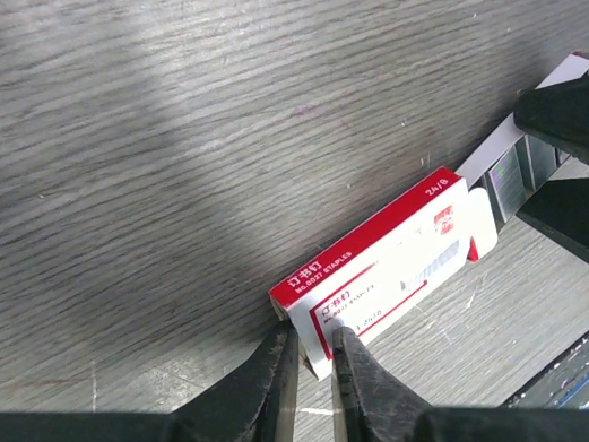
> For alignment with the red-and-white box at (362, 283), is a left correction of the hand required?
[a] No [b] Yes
a
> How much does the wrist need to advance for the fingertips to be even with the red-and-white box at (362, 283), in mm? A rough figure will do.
6 mm
